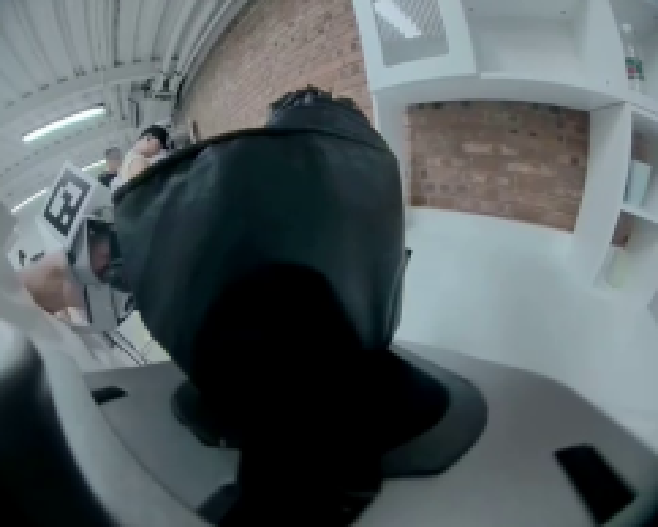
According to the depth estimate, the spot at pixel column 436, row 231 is 674 millimetres from the camera.
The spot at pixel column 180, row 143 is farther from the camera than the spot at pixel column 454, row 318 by 1585 millimetres.
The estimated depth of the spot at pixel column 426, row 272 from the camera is 483 millimetres.
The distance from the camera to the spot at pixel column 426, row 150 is 653 millimetres.
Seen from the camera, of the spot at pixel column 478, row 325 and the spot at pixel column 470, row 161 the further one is the spot at pixel column 470, row 161.
